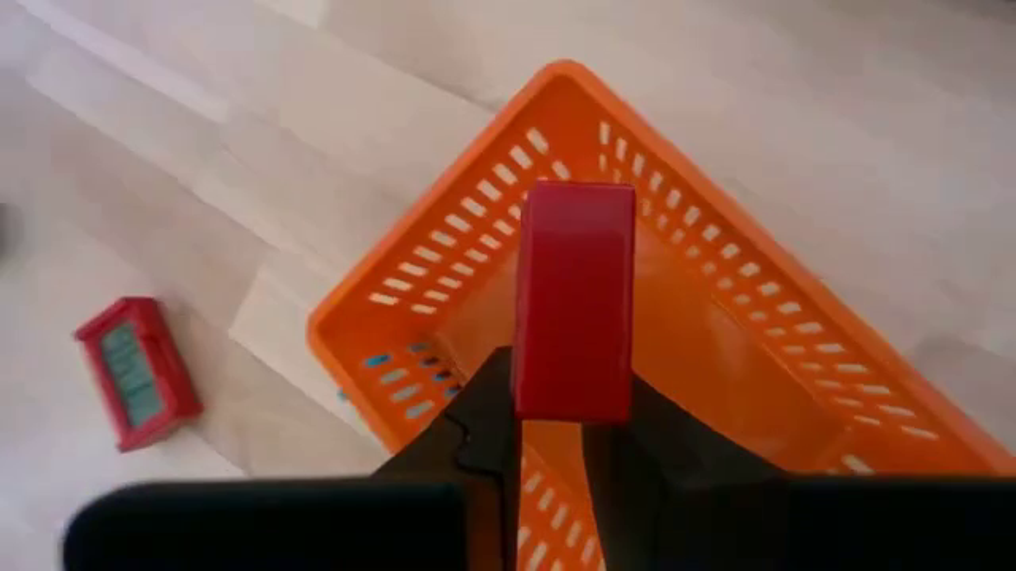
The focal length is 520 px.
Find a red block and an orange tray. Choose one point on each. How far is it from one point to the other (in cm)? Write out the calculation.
Red block: at (573, 302), depth: about 7.0 cm
Orange tray: at (746, 332), depth: about 17.1 cm
Offset across the image: about 7.2 cm
Depth offset = 17.1 - 7.0 = 10.1 cm
Straight-line distance = sqrt(offset across the image^2 + depth offset^2) = sqrt(7.2^2 + 10.1^2) = 12.4 cm
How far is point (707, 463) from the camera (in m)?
0.06
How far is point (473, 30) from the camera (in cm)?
20.2
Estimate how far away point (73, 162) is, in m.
0.26
